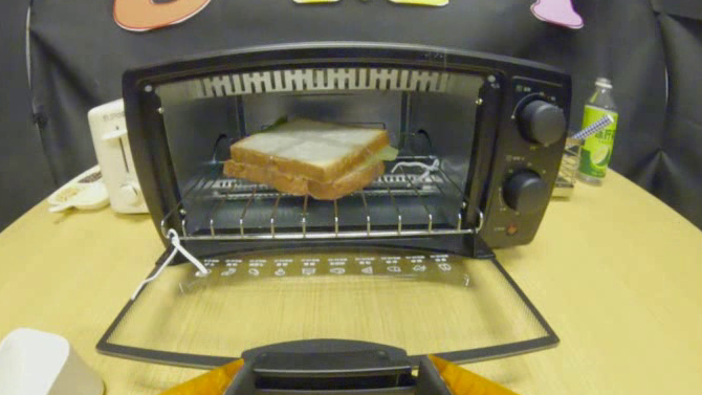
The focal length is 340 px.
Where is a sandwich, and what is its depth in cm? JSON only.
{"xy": [307, 158], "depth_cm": 23.8}
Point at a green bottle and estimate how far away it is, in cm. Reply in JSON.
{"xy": [602, 139], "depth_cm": 38.1}
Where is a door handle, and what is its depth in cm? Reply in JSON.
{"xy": [328, 367], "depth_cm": 14.7}
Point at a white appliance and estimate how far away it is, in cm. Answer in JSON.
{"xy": [116, 158], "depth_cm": 31.0}
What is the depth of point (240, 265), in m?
0.267
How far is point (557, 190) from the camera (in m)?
0.377
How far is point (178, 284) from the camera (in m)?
0.242
